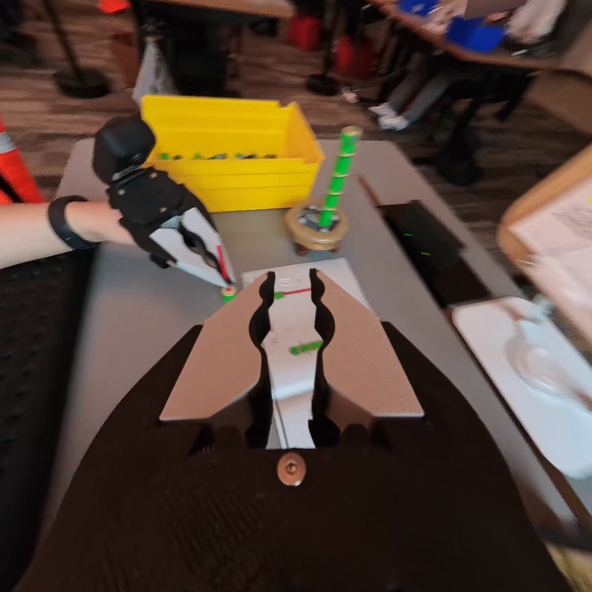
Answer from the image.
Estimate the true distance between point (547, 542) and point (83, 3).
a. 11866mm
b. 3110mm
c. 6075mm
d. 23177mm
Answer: c
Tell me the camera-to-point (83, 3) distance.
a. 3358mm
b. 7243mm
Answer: a
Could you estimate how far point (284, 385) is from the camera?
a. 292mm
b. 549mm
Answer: a
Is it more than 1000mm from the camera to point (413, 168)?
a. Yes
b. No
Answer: b
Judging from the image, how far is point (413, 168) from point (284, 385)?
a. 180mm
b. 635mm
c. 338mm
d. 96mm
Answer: b
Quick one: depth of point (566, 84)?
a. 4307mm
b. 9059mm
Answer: a
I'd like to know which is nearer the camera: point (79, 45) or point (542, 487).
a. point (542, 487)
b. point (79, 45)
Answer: a
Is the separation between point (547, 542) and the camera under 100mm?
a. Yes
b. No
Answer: b
